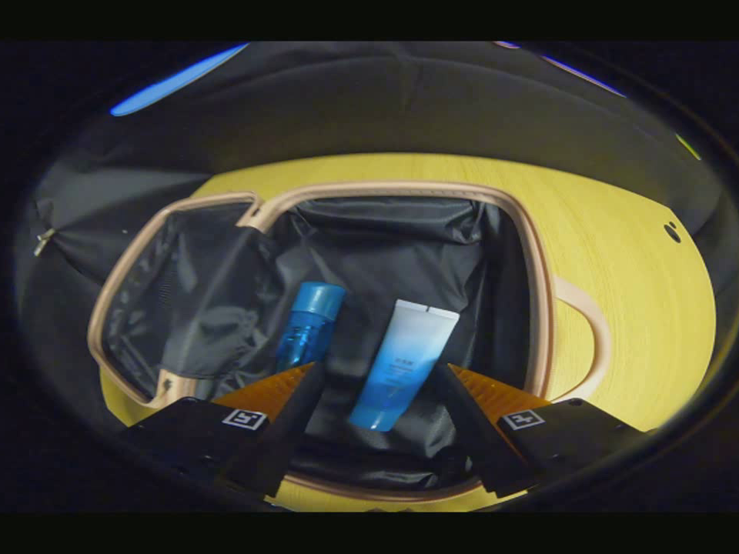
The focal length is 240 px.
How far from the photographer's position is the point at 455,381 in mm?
114

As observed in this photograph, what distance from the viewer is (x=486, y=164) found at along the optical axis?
1.005 ft

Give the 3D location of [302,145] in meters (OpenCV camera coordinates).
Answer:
(-0.130, -0.292, 0.361)

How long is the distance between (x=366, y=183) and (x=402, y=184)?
0.117 feet

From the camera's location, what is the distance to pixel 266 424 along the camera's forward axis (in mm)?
62

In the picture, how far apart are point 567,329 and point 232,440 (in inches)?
11.05

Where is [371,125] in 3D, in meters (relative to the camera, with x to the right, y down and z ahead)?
(0.001, -0.281, 0.291)

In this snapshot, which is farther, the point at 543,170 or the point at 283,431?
the point at 543,170

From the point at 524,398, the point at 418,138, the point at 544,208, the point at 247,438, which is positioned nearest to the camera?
the point at 247,438

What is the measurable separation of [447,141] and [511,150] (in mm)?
113

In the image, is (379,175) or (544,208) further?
(379,175)

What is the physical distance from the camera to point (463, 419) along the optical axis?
8.4 cm

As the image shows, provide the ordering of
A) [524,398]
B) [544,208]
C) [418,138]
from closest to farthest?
1. [524,398]
2. [544,208]
3. [418,138]

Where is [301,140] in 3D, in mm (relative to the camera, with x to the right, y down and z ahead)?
(-128, -296, 344)

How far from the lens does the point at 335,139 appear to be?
341mm

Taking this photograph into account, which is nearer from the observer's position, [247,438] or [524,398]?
[247,438]

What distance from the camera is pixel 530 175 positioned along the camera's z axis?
0.902ft

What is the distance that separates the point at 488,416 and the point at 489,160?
0.421 meters

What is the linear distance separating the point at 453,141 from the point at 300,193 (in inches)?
10.71

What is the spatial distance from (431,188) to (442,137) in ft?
0.664

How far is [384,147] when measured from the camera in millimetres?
353

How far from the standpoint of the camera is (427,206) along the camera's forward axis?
0.205 meters

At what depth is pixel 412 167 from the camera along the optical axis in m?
0.326
